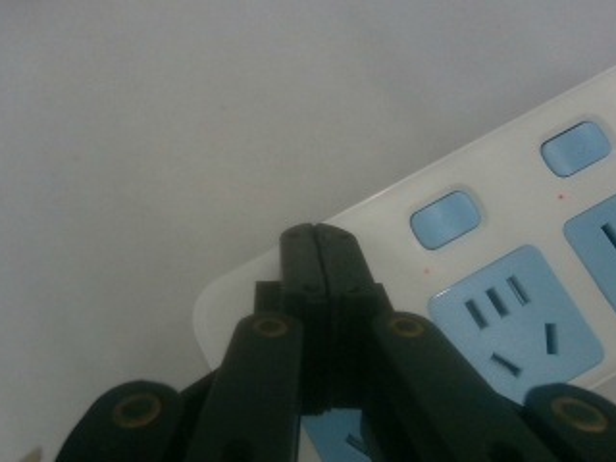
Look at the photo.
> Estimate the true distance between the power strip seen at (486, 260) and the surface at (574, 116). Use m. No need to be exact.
roughly 0.05 m
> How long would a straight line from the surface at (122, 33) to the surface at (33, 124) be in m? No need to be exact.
roughly 0.05 m
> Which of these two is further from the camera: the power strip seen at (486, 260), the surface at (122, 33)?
the surface at (122, 33)
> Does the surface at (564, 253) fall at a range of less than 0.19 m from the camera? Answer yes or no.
yes
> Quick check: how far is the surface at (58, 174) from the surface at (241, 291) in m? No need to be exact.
roughly 0.09 m
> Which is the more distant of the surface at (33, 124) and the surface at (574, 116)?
the surface at (33, 124)
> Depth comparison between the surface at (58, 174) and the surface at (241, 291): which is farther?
the surface at (58, 174)
